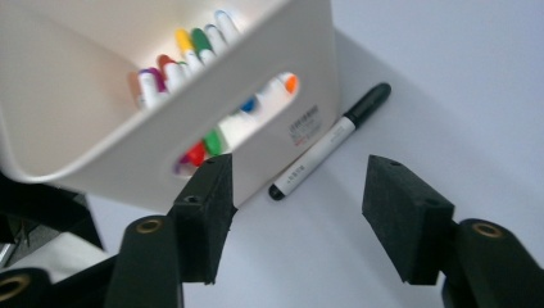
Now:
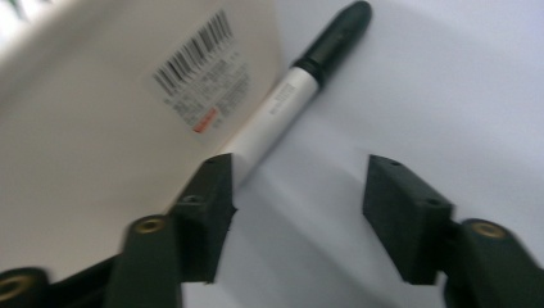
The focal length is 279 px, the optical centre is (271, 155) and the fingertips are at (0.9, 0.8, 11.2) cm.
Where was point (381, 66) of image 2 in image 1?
[391, 120]
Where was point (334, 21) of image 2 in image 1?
[367, 93]
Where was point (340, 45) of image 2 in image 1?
[370, 107]
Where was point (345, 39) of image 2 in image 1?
[373, 104]
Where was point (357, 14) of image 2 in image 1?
[381, 91]
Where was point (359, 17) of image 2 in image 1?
[382, 92]
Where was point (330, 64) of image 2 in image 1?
[363, 117]
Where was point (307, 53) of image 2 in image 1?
[351, 109]
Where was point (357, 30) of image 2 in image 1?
[380, 99]
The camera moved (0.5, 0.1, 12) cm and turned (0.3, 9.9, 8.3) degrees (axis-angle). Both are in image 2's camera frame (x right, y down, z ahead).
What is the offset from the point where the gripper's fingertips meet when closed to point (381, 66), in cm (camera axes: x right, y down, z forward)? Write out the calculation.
In image 1: (391, 120)
Lens distortion: small
Without the rotation = (391, 120) rotated by (-0.3, -9.9, -8.3) degrees = (332, 111)
Disparity in x = 332 − 381 = -49 px
Pixels from centre = 332 − 271 = 61 px
Depth = (focal length × move right − pixels from centre × move ahead) ÷ disparity = (279 × 0.5 − 61 × 12) ÷ (-49) = (139.5 − 732) ÷ (-49) = -592.5 ÷ (-49) = 12.1 cm
Right of the camera = (x − centre x) × depth ÷ focal length = (381 − 271) × 12.1 ÷ 279 = 4.8 cm
Down from the camera = (y − centre y) × depth ÷ focal length = (66 − 155) × 12.1 ÷ 279 = -3.9 cm
Offset = (right, down, depth) − fingertips = (4.8, -3.9, 12.1) − (0.9, 0.8, 11.2) = (3.9, -4.7, 0.9) cm
Between the fingers? no
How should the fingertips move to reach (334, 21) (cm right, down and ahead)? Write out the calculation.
In image 1: (367, 93)
Lens distortion: small
Without the rotation = (367, 93) rotated by (-0.3, -9.9, -8.3) degrees = (306, 88)
Disparity in y = 88 − 21 = 67 px
Pixels from centre = 88 − 155 = -67 px
Depth = (focal length × move down − pixels from centre × move ahead) ÷ disparity = (279 × 0.1 − (-67) × 12) ÷ 67 = (27.9 − (-804)) ÷ 67 = 831.9 ÷ 67 = 12.4 cm
Right of the camera = (x − centre x) × depth ÷ focal length = (334 − 271) × 12.4 ÷ 279 = 2.8 cm
Down from the camera = (y − centre y) × depth ÷ focal length = (21 − 155) × 12.4 ÷ 279 = -6.0 cm
Offset = (right, down, depth) − fingertips = (2.8, -6.0, 12.4) − (0.9, 0.8, 11.2) = (1.9, -6.8, 1.2) cm
Between the fingers? no
